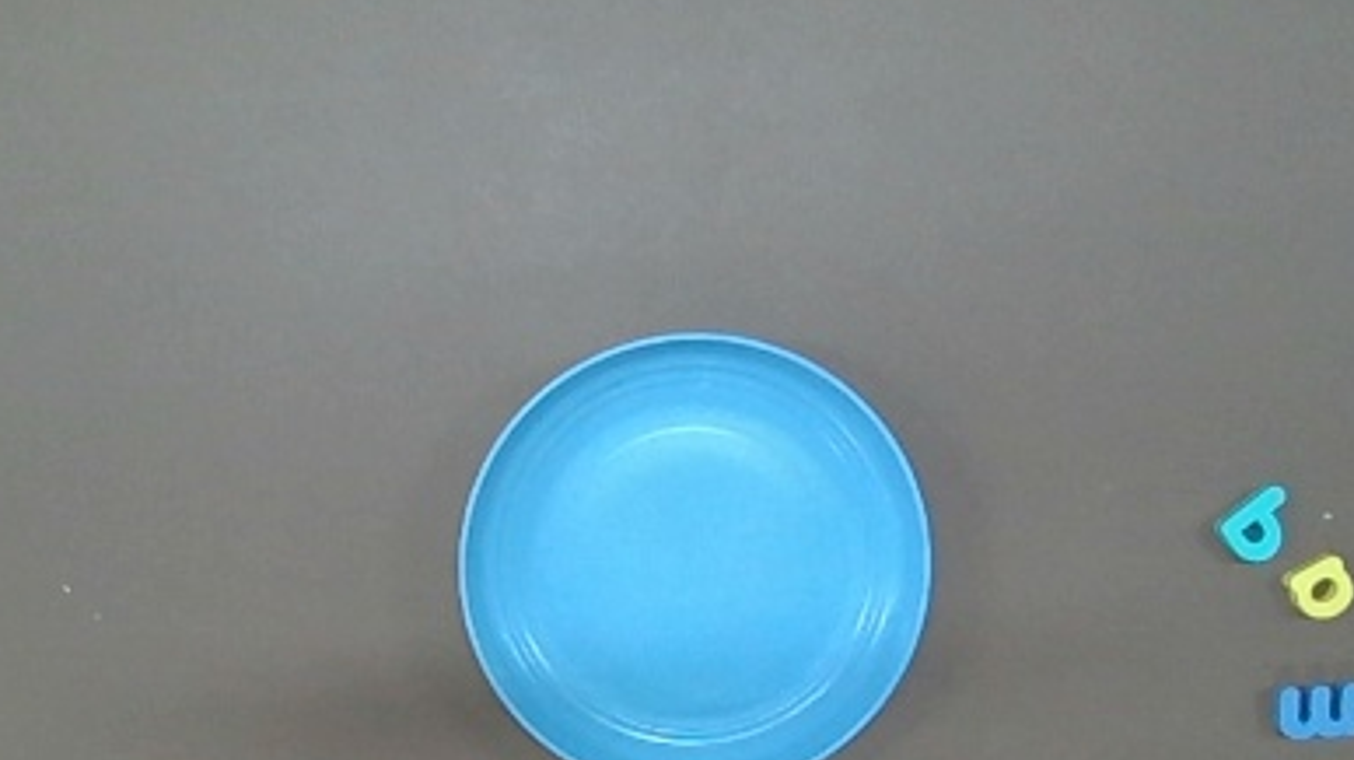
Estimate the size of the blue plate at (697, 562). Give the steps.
Physical size ≈ 19.6 cm
Opposite edges: (530, 731), (859, 401)
Apparent size = √((859 - 530)² + (731 - 401)²) = 466 px
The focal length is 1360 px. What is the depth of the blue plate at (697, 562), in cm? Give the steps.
Distance from the camera = focal length × physical size / apparent size = 1360 × 19.6 / 466 = 57.2 cm
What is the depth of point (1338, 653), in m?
0.59
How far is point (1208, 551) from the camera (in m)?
0.59
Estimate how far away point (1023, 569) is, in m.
0.59
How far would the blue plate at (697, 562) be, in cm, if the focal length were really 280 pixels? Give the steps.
Distance from the camera = focal length × physical size / apparent size = 280 × 19.6 / 466 = 11.8 cm
